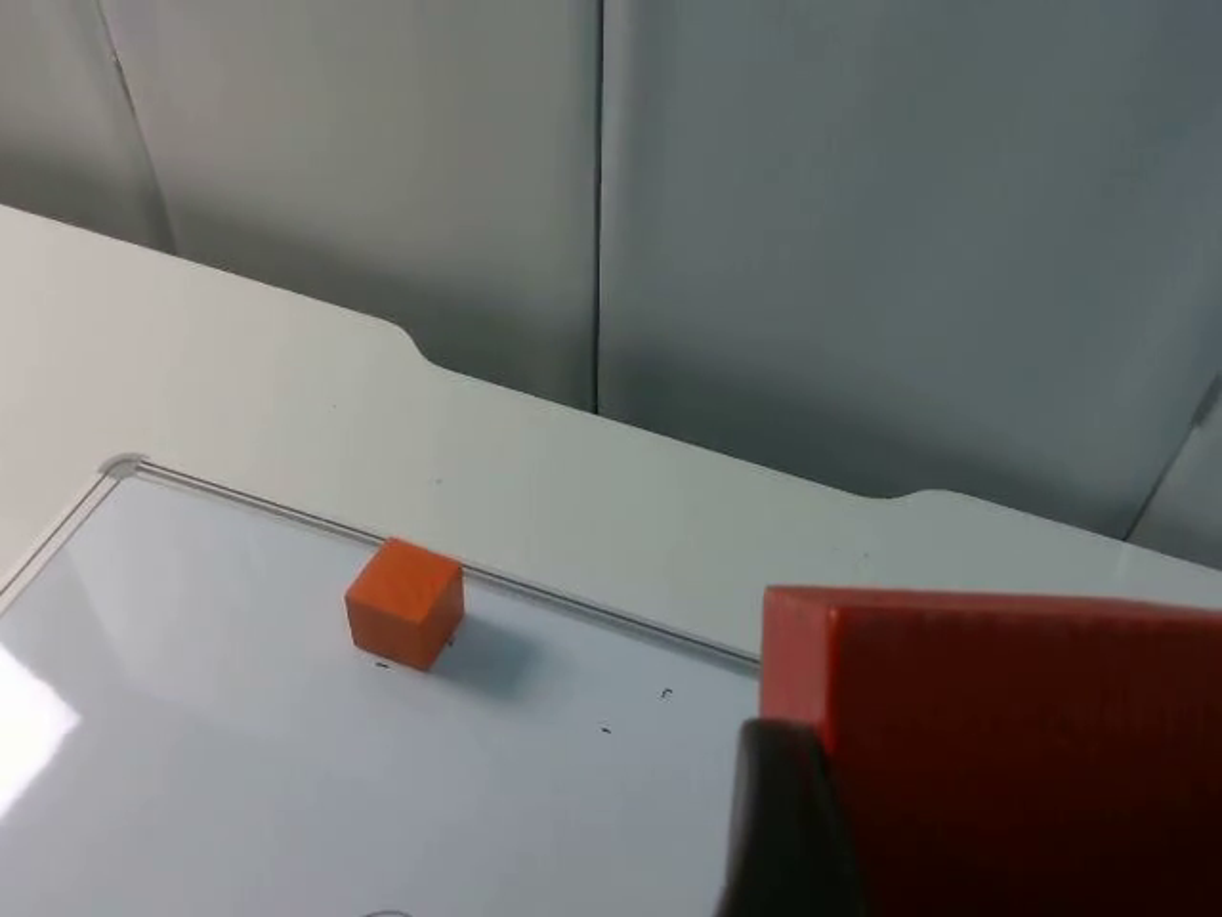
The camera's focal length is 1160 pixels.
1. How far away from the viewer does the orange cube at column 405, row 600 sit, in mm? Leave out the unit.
650
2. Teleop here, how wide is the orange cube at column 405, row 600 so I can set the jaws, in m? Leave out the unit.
0.068
